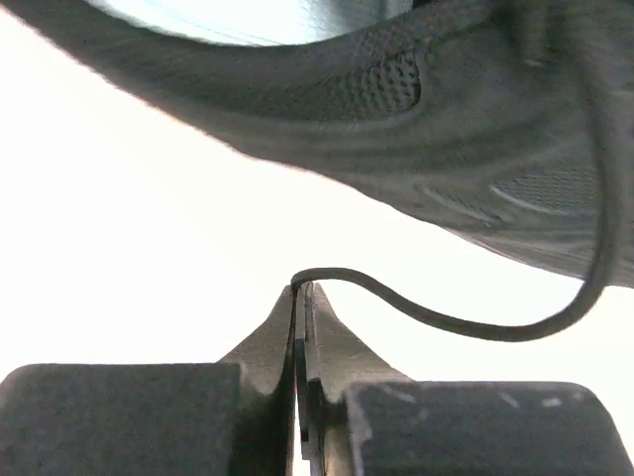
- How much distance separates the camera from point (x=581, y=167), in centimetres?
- The distance from the camera to point (x=581, y=167) is 8.1 centimetres.
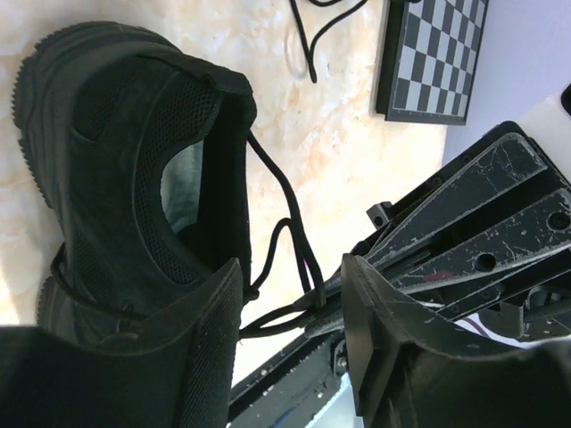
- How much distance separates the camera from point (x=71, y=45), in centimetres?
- The distance from the camera to point (x=71, y=45) is 17.5 centimetres.
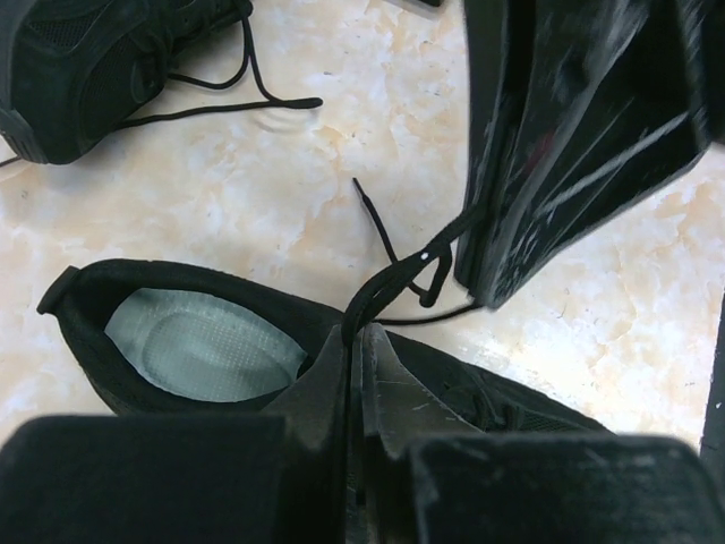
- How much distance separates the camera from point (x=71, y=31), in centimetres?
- The distance from the camera to point (x=71, y=31) is 25.0 centimetres.
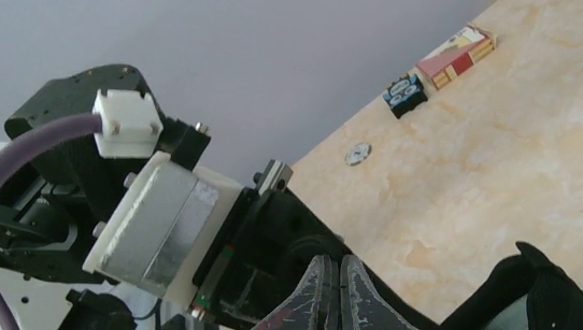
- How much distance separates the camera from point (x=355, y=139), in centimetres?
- The distance from the camera to point (x=355, y=139) is 65.3 centimetres.
